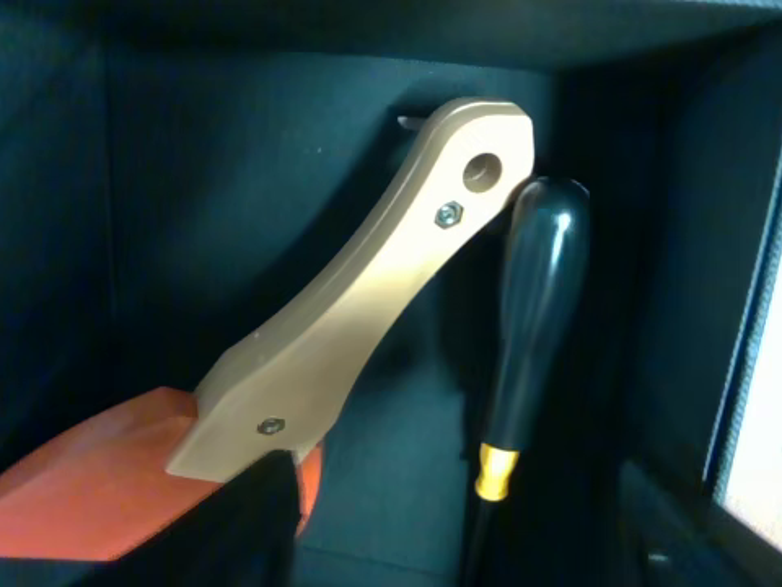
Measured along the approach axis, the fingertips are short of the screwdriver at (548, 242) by 49 mm.
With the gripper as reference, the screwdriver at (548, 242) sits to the right.
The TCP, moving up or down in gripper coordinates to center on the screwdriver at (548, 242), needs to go 28 mm up.
